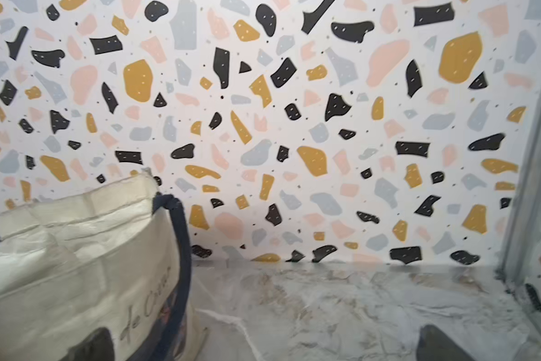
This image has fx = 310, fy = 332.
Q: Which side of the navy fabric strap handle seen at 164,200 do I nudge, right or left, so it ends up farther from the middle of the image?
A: right
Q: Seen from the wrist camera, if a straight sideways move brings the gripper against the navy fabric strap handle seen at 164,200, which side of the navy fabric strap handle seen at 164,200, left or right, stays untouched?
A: left
